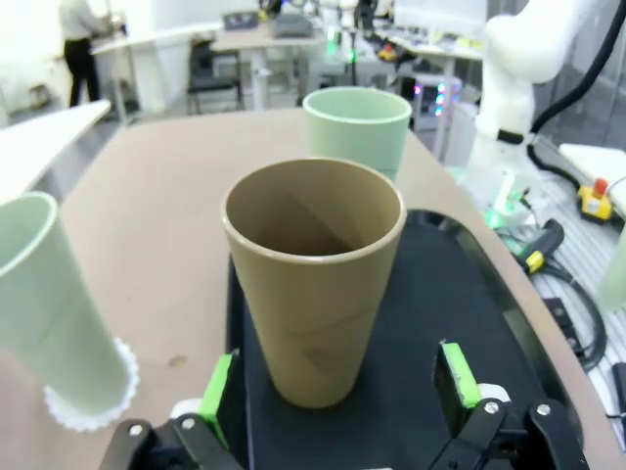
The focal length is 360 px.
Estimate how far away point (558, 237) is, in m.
0.549
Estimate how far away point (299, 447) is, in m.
0.218
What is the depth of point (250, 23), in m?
1.981
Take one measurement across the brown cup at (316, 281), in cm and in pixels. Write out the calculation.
Actual span ~ 7.5 cm
Edge pixels: (230, 256), (381, 300)
Span in the image = sqrt((381 - 230)**2 + (300 - 256)**2) = 157 px
